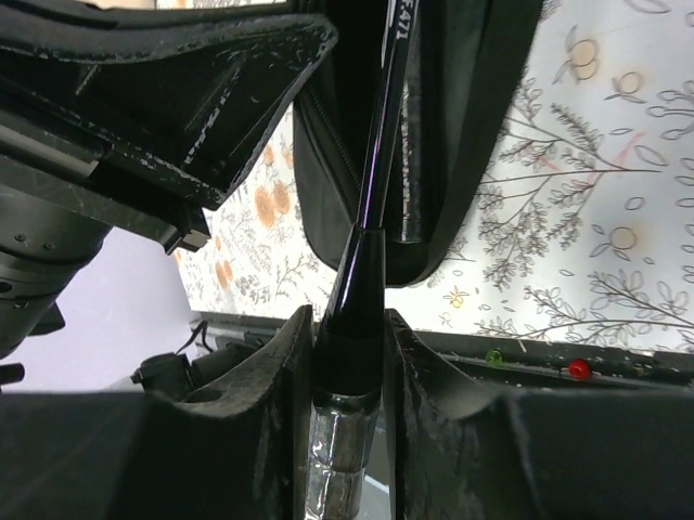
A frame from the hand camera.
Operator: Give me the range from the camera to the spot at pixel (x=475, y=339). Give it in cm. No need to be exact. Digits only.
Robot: 24
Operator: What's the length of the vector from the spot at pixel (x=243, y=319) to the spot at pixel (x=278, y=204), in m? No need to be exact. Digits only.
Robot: 0.24
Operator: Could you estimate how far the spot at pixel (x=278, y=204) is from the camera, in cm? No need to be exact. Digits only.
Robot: 38
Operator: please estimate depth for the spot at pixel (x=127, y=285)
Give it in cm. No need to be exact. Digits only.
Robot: 80
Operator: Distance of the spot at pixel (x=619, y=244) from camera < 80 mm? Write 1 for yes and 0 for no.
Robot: 0
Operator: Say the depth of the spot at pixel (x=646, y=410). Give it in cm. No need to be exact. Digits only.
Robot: 3
